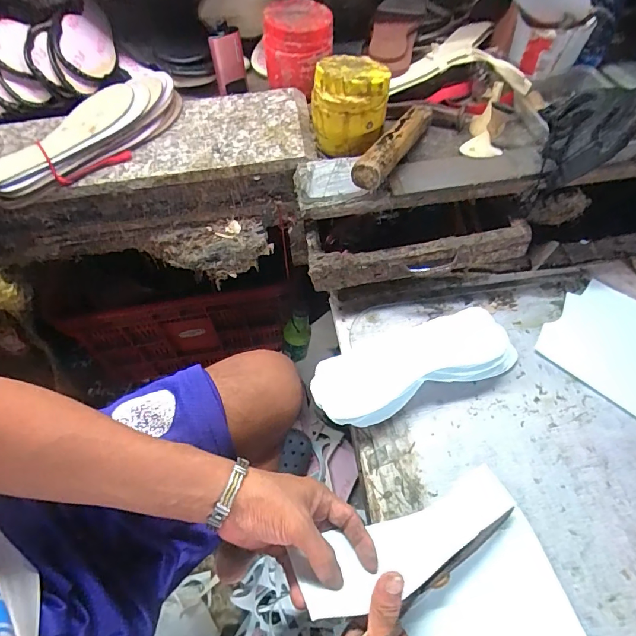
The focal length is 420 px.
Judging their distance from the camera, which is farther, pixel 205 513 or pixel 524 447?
pixel 524 447

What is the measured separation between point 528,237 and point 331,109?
302 millimetres

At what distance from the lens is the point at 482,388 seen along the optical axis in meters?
0.530

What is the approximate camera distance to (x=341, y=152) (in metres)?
0.547

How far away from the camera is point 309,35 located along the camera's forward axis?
21.86 inches

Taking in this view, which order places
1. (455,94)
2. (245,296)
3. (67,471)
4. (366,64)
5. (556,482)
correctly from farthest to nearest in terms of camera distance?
1. (245,296)
2. (455,94)
3. (366,64)
4. (556,482)
5. (67,471)

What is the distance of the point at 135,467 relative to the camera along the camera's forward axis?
0.354 m

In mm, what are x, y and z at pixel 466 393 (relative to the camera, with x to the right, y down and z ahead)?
(188, 96, 526)

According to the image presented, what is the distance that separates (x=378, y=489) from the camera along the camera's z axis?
0.470 meters

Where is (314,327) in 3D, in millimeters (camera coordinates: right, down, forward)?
(-9, 22, 938)

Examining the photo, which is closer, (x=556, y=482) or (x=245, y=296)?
(x=556, y=482)

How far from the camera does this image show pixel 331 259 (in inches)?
21.34

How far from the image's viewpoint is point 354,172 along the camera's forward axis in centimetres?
46.6

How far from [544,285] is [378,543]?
0.442 meters

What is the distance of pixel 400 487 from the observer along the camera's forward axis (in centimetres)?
47.1

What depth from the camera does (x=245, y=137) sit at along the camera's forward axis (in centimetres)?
54.9

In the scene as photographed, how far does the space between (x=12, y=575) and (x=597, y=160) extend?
72.9 cm

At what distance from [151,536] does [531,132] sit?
0.688 m

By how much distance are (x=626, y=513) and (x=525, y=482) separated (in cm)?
10.6

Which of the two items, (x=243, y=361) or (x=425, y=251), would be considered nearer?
(x=243, y=361)

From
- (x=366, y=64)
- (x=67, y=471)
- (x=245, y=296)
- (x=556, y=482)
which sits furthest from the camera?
(x=245, y=296)

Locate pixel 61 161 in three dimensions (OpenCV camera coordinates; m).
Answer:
(-0.316, -0.194, 0.515)

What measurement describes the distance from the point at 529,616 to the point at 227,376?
0.389 meters
